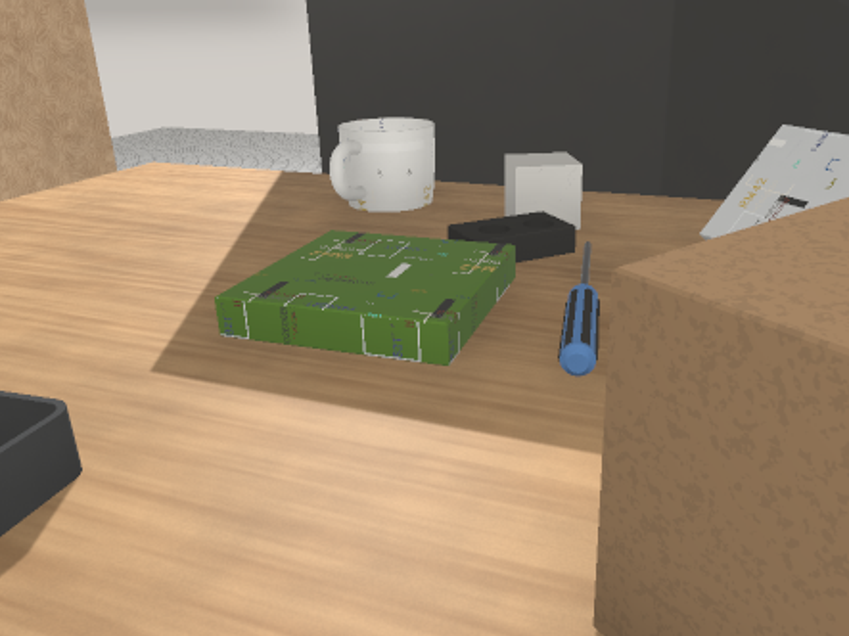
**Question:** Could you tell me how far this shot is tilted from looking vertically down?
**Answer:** Approx. 66 deg.

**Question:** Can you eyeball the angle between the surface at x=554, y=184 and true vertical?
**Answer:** Approx. 0 deg.

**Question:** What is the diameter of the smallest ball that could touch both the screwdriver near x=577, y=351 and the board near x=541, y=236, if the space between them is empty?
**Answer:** Approx. 1cm.

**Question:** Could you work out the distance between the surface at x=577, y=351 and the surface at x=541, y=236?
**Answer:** Approx. 15cm.

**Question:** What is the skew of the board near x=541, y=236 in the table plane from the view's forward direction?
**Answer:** Approx. 69 deg.

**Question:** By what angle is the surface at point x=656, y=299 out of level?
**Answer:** Approx. 90 deg.

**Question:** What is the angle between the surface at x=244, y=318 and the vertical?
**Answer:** Approx. 0 deg.

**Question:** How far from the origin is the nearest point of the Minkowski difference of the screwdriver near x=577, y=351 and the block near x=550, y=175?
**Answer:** Approx. 6cm.

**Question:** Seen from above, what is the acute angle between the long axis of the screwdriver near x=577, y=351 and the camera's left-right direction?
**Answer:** Approx. 76 deg.

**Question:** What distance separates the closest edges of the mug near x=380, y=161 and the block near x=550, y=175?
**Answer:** Approx. 7cm.

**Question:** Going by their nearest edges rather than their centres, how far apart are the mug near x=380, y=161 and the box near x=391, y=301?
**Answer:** Approx. 9cm.

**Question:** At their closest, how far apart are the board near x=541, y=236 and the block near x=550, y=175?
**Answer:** Approx. 1cm.

